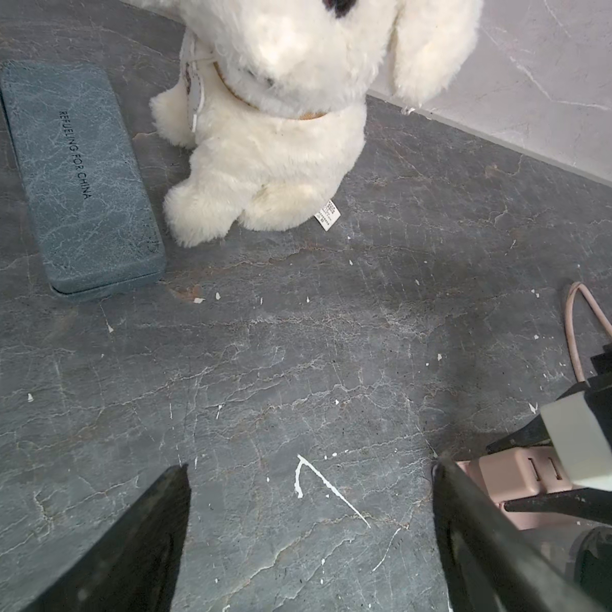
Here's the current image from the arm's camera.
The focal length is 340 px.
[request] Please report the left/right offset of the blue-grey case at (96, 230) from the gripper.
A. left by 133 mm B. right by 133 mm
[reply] A
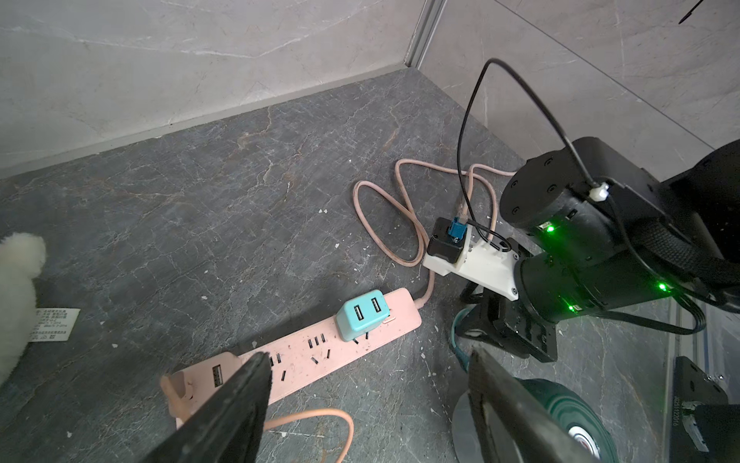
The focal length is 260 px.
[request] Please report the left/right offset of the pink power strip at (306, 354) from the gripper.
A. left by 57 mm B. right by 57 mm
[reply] A
